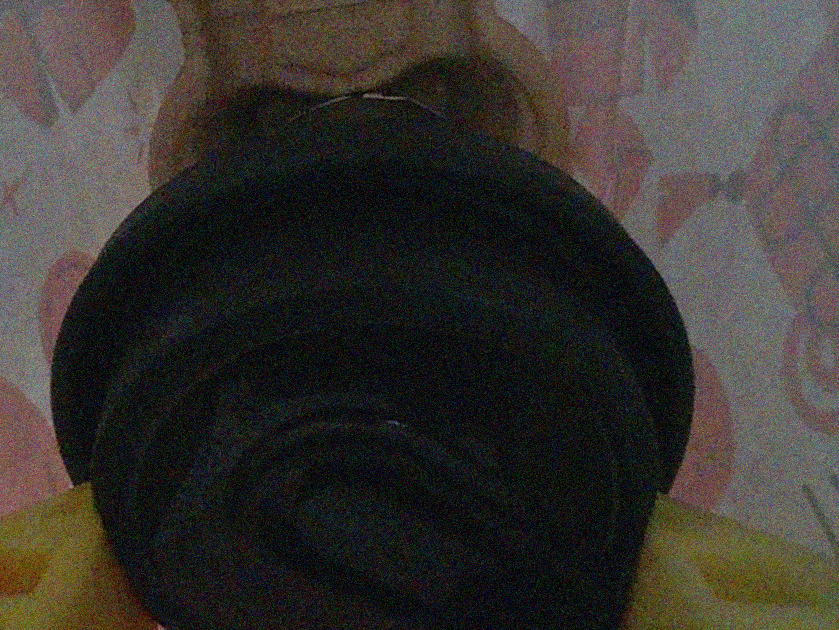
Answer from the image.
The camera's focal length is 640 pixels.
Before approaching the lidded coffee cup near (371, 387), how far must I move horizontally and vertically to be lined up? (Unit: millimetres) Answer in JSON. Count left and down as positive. {"left_mm": 1, "down_mm": -32}
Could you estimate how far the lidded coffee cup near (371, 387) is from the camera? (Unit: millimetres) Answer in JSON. {"estimate_mm": 69}
